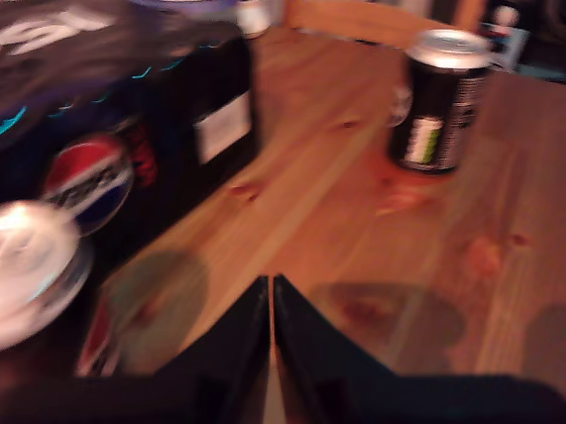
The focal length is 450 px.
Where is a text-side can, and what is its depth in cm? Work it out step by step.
Position in the image: (437, 103)
Endpoints: (422, 172), (454, 30)
Apparent size = sqrt((454 - 422)^2 + (172 - 30)^2) = 146 px
Real size: about 11.8 cm
Distance = focal length * real size / apparent size = 450 * 11.8 / 146 = 36.4 cm
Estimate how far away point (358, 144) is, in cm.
45.0
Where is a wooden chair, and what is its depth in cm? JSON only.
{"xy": [378, 14], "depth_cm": 74.3}
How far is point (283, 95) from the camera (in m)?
0.536
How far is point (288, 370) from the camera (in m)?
0.100
